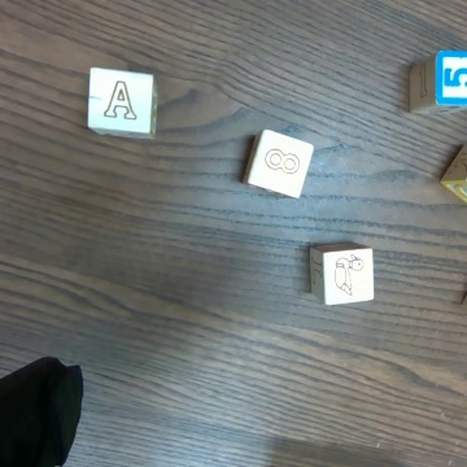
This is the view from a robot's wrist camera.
Query: If the gripper closed right now aiming at the white-faced cube at (123, 95), on which side of the gripper, from the camera's view, would the white-faced cube at (123, 95) be left behind, left or right?
Result: left
Query: If this photo were flipped left-to-right, on which side would the white-faced cube at (123, 95) appear, right or left?
Result: right
